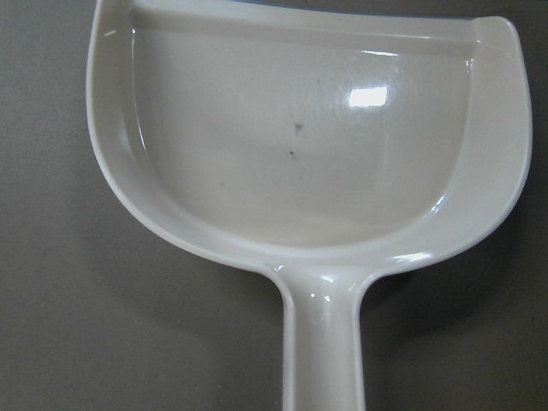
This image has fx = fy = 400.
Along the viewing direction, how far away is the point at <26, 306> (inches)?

8.1

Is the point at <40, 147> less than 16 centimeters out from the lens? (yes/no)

no

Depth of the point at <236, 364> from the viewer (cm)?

21.0

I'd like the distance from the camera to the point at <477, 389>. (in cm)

21.9

